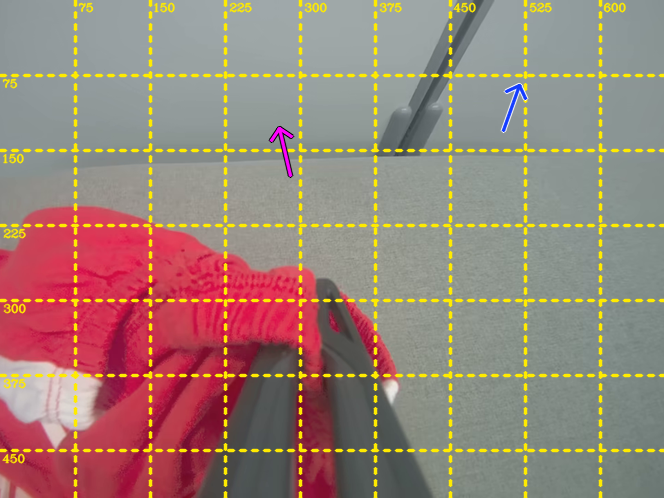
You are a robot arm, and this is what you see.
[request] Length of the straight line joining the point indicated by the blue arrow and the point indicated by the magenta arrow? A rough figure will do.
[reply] about 48 cm
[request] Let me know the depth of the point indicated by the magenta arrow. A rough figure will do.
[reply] about 63 cm
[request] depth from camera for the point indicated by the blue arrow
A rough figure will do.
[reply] about 68 cm
